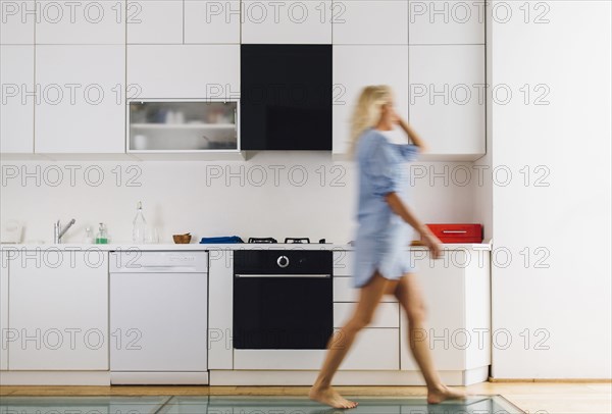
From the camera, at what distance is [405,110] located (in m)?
4.30

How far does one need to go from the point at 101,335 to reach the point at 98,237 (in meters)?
0.78

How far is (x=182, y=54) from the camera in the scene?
4.29 m

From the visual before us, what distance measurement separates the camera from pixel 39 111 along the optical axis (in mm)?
4270

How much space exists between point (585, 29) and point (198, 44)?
7.57 feet

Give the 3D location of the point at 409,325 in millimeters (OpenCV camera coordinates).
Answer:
(446, 512, 3041)

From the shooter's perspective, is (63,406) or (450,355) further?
(450,355)

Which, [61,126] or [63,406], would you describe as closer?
[63,406]

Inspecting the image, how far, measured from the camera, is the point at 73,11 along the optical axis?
14.1 ft

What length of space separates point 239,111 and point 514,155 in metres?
1.66

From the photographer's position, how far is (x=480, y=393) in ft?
12.3

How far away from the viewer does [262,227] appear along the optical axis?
463cm

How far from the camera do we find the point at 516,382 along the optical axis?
13.4 ft

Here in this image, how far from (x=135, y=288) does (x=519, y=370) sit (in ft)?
7.43

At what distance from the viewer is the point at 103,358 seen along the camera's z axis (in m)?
3.98

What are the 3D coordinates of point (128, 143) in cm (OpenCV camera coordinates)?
(-108, -39, 429)

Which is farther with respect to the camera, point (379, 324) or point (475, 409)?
point (379, 324)

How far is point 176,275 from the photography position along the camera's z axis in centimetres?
399

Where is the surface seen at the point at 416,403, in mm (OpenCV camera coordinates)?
(527, 935, 3361)

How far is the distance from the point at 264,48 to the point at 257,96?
295 millimetres

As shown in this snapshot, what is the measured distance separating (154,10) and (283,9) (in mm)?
784
